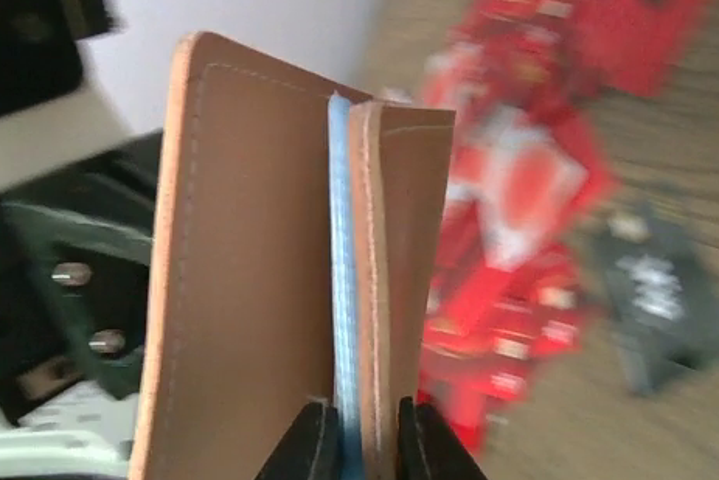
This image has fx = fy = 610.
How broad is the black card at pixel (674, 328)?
Maybe 45 mm.
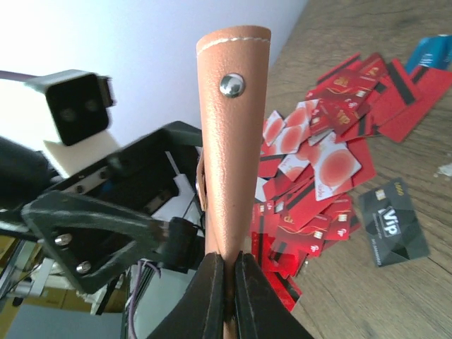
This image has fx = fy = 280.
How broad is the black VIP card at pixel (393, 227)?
Maybe 50 mm.
